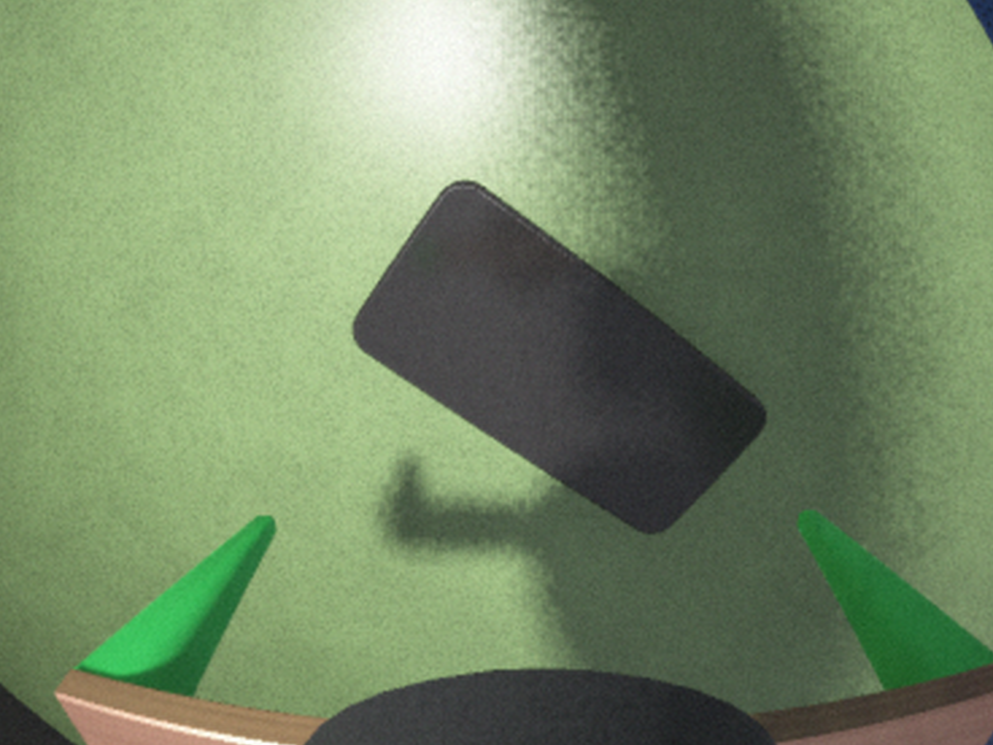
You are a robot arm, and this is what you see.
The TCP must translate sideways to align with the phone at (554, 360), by 0.3 inches right.
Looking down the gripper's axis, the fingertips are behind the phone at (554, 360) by 4.5 inches.
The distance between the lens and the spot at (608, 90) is 7.9 inches.
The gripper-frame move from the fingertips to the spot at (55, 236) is 8.1 inches left, 2.1 inches up and 4.6 inches forward.
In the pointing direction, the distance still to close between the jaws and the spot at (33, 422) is 4.7 inches.
